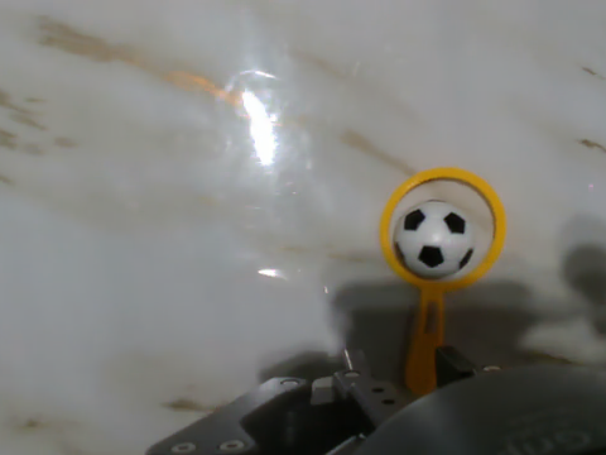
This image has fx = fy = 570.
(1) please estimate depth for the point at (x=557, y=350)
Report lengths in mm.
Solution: The camera is 282 mm from the point at (x=557, y=350).
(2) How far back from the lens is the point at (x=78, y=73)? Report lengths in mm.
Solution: It's roughly 271 mm from the lens.
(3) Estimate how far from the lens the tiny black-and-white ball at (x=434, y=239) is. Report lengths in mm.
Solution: Approximately 244 mm.
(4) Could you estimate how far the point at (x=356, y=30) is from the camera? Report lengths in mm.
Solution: Looks like 272 mm.
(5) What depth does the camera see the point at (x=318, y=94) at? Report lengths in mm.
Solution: Somewhere near 273 mm.
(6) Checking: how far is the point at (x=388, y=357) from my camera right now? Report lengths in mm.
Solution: Approximately 281 mm.
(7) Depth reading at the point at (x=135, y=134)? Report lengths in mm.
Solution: The point at (x=135, y=134) sits about 273 mm away.
